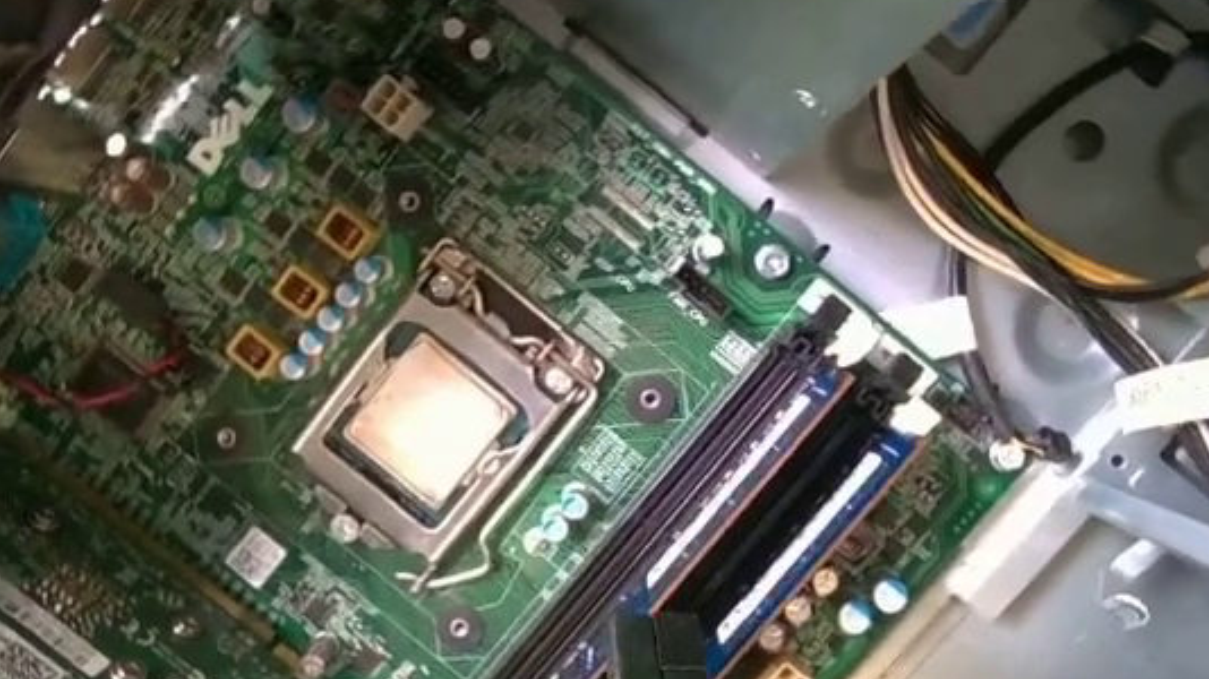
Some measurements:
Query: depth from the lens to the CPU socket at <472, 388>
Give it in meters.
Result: 0.21 m
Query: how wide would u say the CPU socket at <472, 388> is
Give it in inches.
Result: 3 in
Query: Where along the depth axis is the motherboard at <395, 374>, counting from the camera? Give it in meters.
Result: 0.21 m
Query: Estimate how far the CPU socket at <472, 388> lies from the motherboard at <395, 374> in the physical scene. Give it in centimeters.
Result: 2 cm
